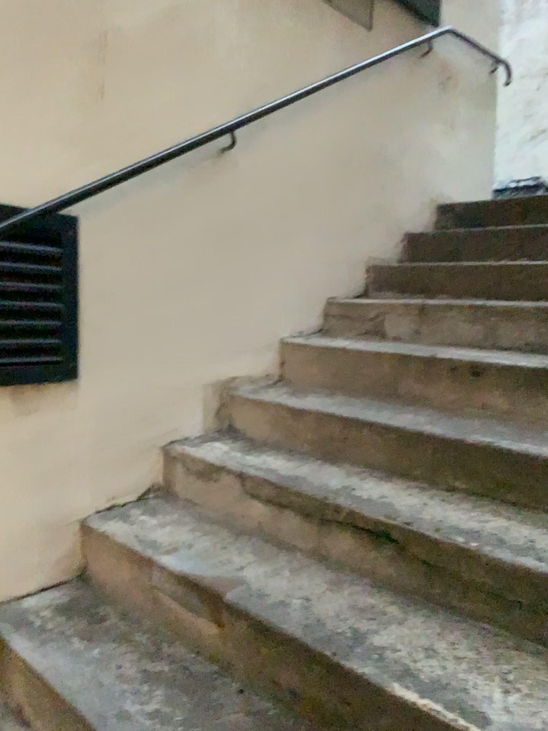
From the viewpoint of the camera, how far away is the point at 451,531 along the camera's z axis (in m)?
1.35

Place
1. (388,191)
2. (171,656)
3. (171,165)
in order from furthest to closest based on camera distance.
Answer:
1. (388,191)
2. (171,165)
3. (171,656)

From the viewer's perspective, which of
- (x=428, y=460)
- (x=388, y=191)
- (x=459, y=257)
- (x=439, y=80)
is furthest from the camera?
(x=439, y=80)

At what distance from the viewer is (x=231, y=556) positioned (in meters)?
1.56

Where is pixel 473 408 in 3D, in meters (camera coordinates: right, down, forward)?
(0.60, 0.15, 1.81)

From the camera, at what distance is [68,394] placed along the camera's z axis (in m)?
1.76

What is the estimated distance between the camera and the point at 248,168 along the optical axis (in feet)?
7.50

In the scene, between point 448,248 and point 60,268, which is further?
point 448,248

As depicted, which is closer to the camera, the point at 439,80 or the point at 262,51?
the point at 262,51

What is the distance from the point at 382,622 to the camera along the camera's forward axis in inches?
49.1

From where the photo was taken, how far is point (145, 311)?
1951 millimetres

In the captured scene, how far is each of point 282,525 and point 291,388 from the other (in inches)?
30.2

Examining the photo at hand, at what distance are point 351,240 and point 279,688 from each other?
2004mm

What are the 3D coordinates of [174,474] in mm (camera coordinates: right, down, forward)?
(-315, 372, 1951)

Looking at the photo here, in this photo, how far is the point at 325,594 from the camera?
4.47 feet

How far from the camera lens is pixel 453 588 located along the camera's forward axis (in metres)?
1.28

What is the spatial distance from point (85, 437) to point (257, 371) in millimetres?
768

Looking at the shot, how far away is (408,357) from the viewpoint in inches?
82.8

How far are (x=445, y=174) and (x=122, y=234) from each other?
7.26 feet

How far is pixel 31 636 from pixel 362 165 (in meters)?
2.29

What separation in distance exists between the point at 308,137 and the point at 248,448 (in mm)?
1338

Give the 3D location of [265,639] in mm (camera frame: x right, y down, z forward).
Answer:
(-16, 588, 1276)

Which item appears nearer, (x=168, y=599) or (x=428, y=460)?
(x=168, y=599)
